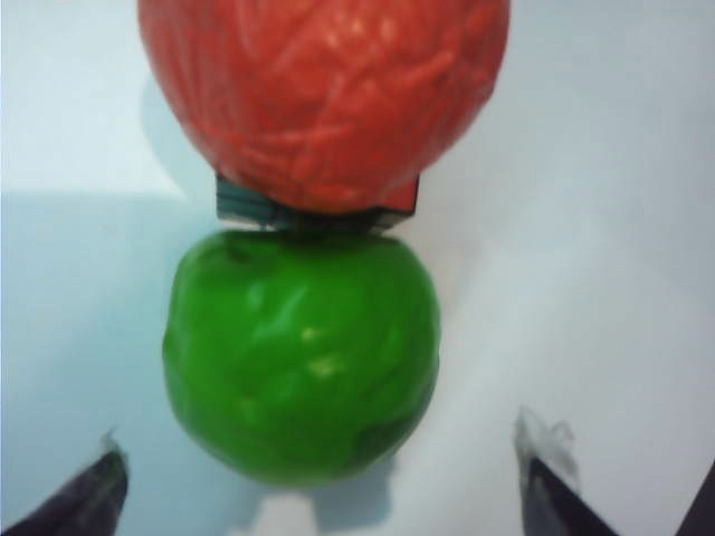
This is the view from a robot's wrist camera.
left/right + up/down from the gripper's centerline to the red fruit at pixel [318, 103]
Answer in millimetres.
2 mm right / 63 mm up
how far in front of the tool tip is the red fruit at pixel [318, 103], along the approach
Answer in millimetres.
about 17 mm
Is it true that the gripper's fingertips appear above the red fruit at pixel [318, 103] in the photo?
no
